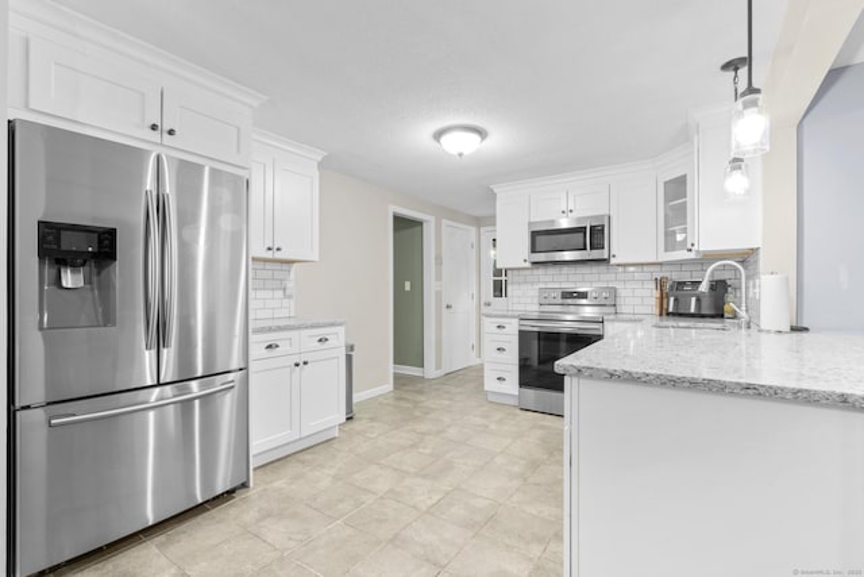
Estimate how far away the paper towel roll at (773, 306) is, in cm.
198.8
